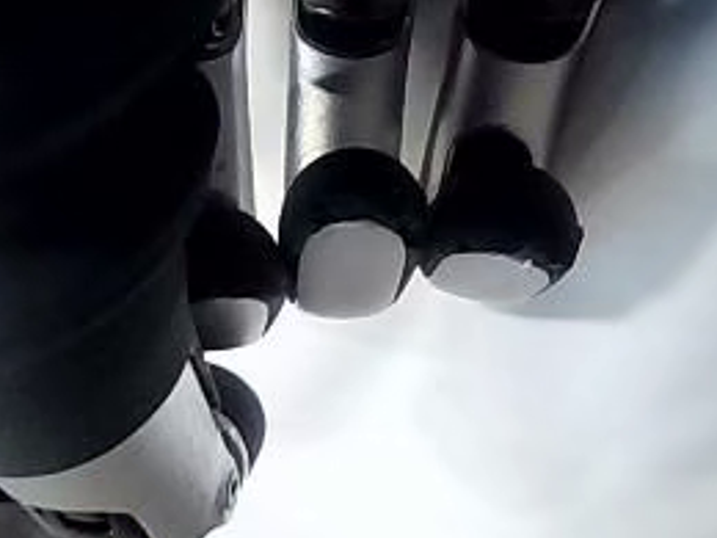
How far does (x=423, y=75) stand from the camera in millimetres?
145

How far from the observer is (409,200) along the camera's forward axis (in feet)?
0.41

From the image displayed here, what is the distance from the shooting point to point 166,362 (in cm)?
8.1

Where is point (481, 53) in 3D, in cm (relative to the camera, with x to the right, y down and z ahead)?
(1.6, -2.9, 12.2)

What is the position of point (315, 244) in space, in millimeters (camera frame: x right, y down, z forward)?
(-6, -3, 119)

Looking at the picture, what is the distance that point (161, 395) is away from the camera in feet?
0.27

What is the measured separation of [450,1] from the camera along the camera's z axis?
13.7 cm

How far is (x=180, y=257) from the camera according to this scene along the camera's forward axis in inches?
3.04

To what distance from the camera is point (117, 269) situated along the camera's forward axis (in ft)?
0.22

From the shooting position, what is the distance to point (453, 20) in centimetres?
13.4

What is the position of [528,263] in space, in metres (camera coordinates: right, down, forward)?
(0.023, 0.000, 0.120)

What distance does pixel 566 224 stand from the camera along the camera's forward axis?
0.12 metres
